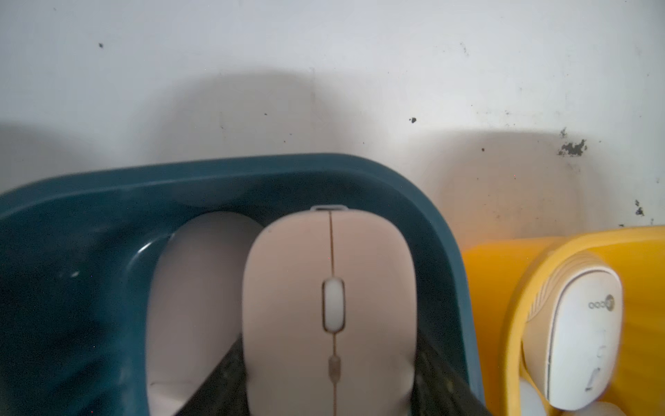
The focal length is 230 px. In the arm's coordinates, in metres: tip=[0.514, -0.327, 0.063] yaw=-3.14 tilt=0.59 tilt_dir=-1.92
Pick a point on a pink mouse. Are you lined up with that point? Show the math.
Pink mouse: at (329, 306)
Going straight down, the gripper lands at: (330, 335)
Offset right in the picture: about -0.006 m
Offset up in the picture: about 0.020 m
Picture right, in the arm's axes = (cos(yaw), sin(yaw)) = (cos(-3.14), sin(-3.14)) = (-1.000, -0.002)
Picture up, in the arm's axes = (-sin(yaw), cos(yaw)) = (0.002, -1.000)
Move = offset right * picture right + offset up * picture up = -0.006 * (-1.000, -0.002) + 0.020 * (0.002, -1.000) = (0.006, -0.020) m
Goal = tip + move = (0.514, -0.327) + (0.006, -0.020) = (0.520, -0.347) m
Length of the move = sqrt(0.006^2 + (-0.020)^2) = 0.021 m
Lined up (within 0.02 m)? 0.021 >= 0.02, so no
